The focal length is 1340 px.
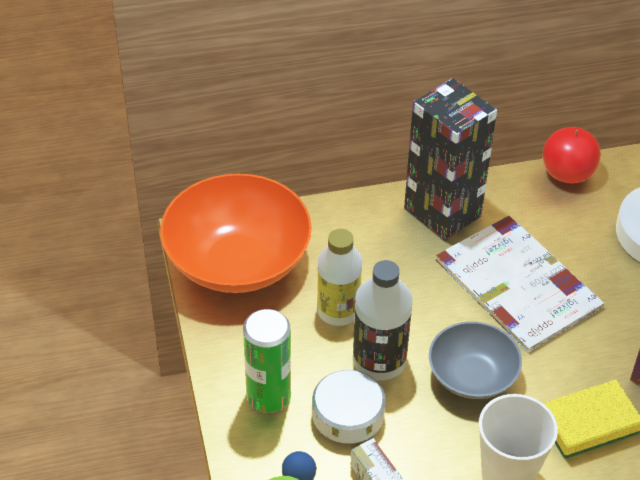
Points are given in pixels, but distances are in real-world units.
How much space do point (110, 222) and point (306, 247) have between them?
3.848 feet

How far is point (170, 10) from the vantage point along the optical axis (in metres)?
1.882

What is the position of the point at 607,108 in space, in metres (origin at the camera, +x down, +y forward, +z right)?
(-0.219, 2.234, 0.479)

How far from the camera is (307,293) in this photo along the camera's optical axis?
1691 mm

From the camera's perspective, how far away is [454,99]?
64.98 inches

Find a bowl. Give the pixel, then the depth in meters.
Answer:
[475, 359], 1.620 meters

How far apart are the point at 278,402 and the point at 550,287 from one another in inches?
15.21

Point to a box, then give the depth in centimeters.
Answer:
[449,158], 164.7 centimeters

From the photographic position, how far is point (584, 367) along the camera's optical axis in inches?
63.73

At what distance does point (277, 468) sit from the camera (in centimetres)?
151.9

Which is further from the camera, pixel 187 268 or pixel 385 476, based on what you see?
pixel 187 268

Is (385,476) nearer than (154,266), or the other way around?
(385,476)

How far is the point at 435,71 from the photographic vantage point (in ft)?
6.835

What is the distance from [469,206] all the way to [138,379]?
970mm

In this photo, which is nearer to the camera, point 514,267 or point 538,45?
point 514,267

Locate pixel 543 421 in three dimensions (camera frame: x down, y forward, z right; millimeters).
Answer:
(199, 1469, 245)

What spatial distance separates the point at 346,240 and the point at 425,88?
598mm

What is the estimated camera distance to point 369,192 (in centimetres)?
181.1

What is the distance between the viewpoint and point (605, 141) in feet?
7.525
